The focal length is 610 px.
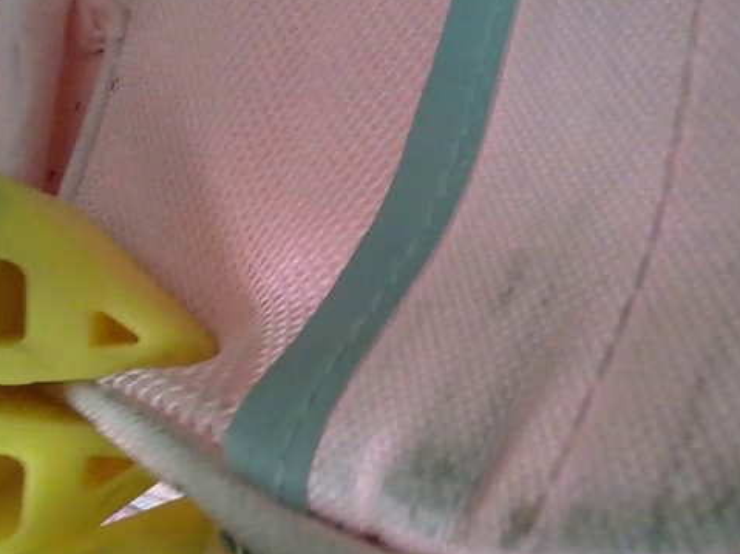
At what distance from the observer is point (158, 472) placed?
0.065m

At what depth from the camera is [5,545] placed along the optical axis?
69mm

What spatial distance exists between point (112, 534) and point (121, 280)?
0.032 m

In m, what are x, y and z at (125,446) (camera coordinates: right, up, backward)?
(-0.028, -0.020, -0.068)

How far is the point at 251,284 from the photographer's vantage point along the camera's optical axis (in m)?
0.086

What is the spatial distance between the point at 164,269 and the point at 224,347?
23mm

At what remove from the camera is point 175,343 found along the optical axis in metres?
0.078

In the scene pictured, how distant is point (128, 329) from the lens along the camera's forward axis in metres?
0.077

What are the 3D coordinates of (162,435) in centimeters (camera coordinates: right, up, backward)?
(-2.3, -1.8, -6.6)

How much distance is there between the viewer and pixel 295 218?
87 mm

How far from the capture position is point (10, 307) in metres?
0.075

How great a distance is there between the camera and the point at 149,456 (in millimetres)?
66

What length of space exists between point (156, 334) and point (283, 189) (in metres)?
0.028

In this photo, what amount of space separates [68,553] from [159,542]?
10mm

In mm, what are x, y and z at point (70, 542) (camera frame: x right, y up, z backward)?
(-36, -32, -70)

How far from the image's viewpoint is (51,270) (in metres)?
0.071

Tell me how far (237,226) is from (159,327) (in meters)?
0.022

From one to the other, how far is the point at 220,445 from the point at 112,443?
2.1 centimetres
